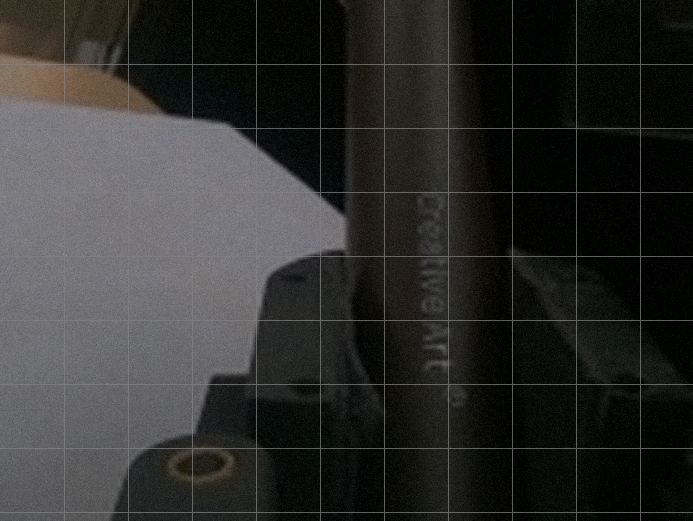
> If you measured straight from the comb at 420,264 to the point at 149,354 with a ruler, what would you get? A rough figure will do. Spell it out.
Twenty centimetres
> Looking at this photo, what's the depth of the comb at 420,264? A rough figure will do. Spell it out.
Nine centimetres
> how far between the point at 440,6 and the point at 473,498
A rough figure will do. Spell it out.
Seven centimetres
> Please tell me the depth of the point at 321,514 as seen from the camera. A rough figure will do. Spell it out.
Eight centimetres
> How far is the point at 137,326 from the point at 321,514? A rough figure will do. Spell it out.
Twenty-two centimetres
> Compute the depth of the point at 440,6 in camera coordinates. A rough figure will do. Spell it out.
Twelve centimetres
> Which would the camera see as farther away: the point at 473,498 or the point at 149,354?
The point at 149,354
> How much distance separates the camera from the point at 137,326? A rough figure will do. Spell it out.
Twenty-nine centimetres
